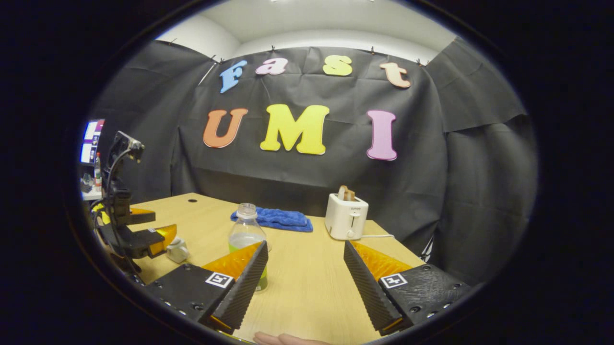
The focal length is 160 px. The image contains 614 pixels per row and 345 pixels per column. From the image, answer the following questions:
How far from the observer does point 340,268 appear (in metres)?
0.328

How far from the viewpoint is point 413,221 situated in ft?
2.130

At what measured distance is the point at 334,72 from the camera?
0.770m

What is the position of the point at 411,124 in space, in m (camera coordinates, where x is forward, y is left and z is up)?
(0.645, -0.547, 0.315)

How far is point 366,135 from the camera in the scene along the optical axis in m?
0.696

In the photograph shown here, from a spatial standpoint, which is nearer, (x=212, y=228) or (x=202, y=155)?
(x=212, y=228)

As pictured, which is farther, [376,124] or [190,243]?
[376,124]

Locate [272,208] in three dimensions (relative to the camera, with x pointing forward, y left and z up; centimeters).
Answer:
(79.7, 19.3, -19.7)

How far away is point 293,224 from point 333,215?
0.535 feet

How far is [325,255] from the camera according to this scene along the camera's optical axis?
0.395 m

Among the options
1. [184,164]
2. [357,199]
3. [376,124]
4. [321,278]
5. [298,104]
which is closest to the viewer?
[321,278]

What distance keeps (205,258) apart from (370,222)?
727 mm

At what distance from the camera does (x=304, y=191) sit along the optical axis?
760mm

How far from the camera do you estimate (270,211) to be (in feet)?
2.181

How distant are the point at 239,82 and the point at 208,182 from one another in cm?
85.8

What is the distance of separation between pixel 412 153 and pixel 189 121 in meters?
1.586

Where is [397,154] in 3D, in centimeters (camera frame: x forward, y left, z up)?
(66.5, -44.1, 12.6)

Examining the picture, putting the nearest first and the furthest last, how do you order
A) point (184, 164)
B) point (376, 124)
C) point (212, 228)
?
point (212, 228), point (376, 124), point (184, 164)

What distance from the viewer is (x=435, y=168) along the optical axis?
0.614 metres

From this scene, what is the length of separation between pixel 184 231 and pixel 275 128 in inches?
27.97

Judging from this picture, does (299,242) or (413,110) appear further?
(413,110)

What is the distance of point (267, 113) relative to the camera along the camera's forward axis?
81.5 centimetres

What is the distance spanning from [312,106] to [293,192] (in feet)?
1.769
